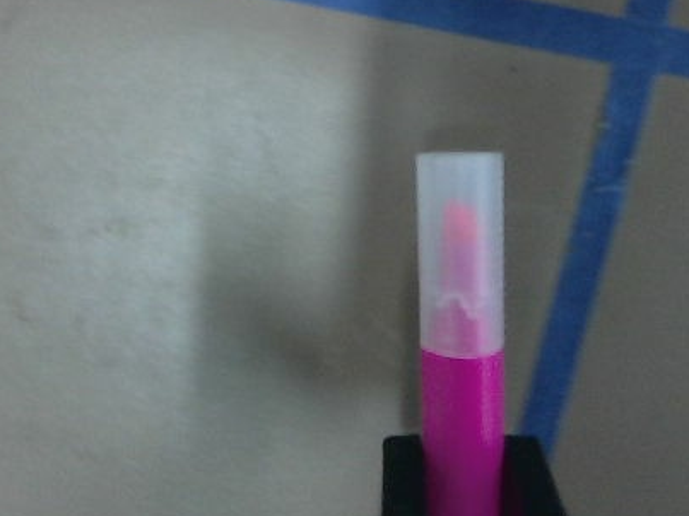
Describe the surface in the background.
Plain greyish-beige surface with blue tape lines
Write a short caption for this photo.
Gripper holding a capped pink marker
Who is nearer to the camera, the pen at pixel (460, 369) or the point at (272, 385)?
pen at pixel (460, 369)
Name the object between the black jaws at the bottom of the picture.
A pink marker with a translucent cap
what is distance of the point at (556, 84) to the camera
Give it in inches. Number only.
7.0
